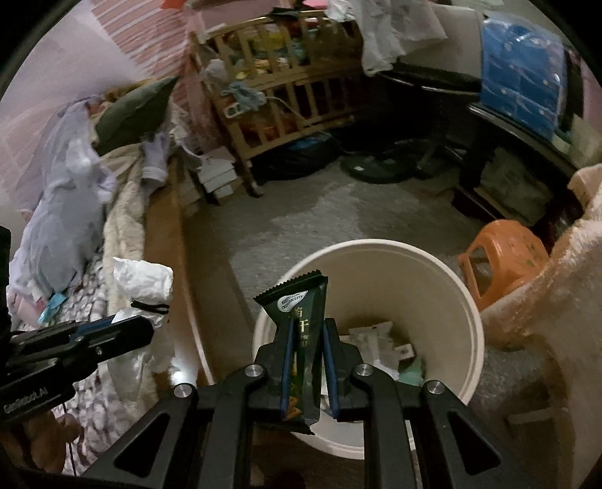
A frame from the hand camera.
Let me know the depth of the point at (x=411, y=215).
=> About 80.5 centimetres
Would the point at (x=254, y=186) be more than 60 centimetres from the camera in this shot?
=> Yep
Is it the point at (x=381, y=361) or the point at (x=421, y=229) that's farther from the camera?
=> The point at (x=421, y=229)
